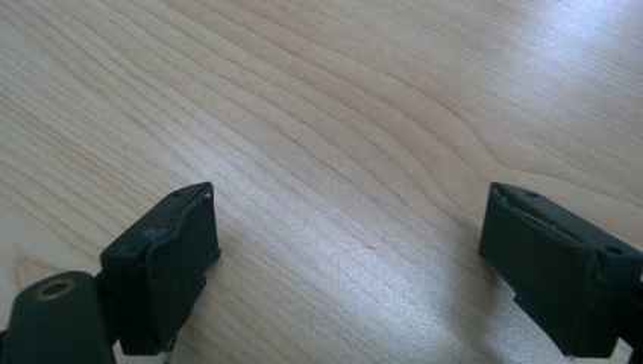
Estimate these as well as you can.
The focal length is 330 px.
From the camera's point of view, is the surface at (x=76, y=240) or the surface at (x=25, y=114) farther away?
surface at (x=25, y=114)
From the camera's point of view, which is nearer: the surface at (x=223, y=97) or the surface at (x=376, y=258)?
surface at (x=376, y=258)
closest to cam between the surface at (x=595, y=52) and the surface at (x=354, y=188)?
surface at (x=354, y=188)
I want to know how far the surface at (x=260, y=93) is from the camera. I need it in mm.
133
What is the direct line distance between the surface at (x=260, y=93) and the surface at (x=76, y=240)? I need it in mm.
81
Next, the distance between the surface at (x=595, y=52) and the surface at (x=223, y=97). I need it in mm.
162
